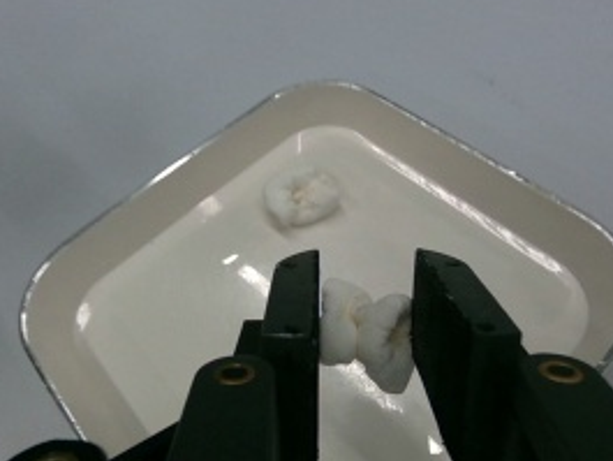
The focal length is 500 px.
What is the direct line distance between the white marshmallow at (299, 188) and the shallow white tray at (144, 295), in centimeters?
6.7 centimeters
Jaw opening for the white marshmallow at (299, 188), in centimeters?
2.5 centimeters
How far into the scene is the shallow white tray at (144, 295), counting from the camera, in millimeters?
178 millimeters
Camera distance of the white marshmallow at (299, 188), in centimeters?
17.7 centimeters
